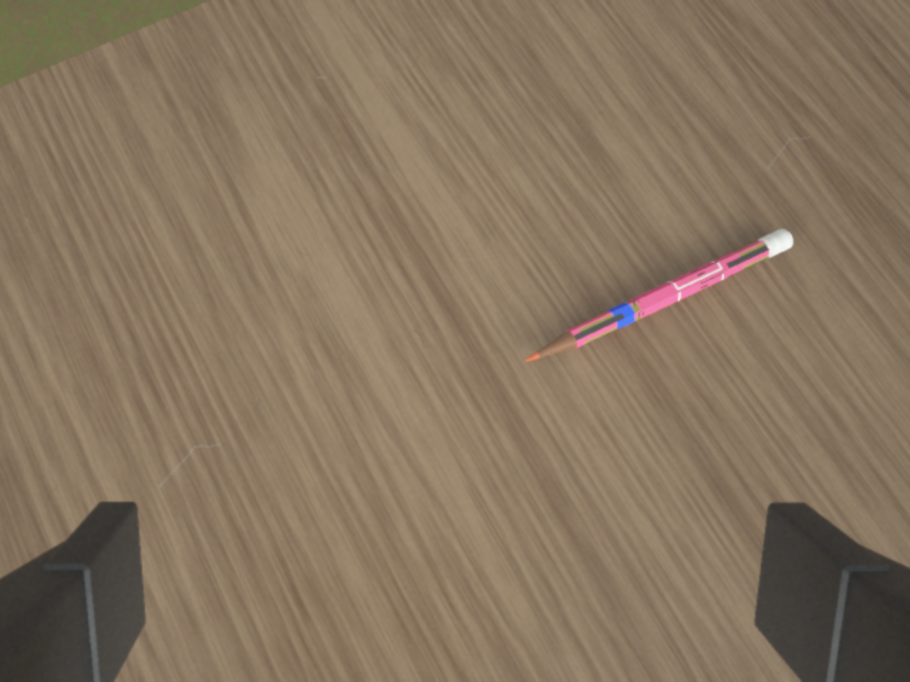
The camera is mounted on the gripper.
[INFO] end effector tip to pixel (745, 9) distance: 28.6 centimetres
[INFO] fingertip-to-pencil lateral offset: Right: 8.7 centimetres
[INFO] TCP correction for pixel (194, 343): Left: 7.4 centimetres; up: 0.2 centimetres
